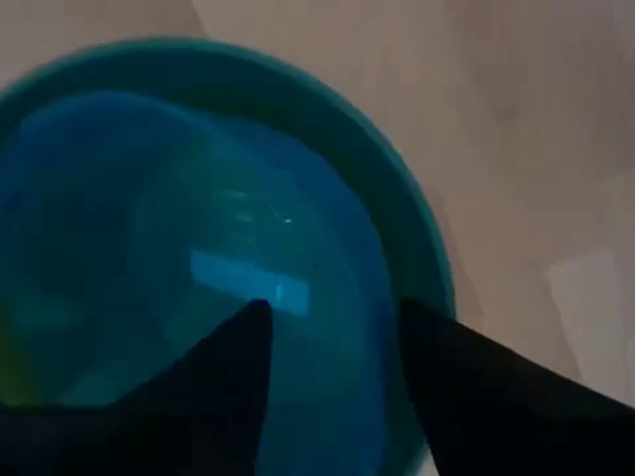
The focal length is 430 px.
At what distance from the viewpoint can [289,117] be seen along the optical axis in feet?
0.429

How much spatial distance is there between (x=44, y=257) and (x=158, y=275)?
3.6 cm

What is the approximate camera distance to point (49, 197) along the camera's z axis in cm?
12.9

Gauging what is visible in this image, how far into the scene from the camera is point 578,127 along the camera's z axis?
24.6 centimetres

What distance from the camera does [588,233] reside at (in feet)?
0.820

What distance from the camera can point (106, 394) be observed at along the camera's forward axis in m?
0.139

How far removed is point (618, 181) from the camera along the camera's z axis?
0.250 metres

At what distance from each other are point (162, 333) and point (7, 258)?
0.054m

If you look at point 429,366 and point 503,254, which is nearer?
point 429,366

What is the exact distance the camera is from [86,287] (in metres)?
0.140

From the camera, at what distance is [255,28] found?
0.226m

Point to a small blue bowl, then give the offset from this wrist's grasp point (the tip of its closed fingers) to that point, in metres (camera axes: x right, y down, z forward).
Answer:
(177, 238), offset (-0.054, -0.020, 0.038)

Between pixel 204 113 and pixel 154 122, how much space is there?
1.6 centimetres

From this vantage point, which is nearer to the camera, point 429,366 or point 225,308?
point 429,366

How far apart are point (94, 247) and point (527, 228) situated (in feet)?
0.724

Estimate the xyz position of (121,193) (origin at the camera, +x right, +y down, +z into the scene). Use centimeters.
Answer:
(-6.5, -1.5, 13.9)

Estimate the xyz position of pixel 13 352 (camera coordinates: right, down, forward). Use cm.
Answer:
(-9.6, 3.6, 13.0)

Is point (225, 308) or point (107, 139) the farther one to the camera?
point (225, 308)
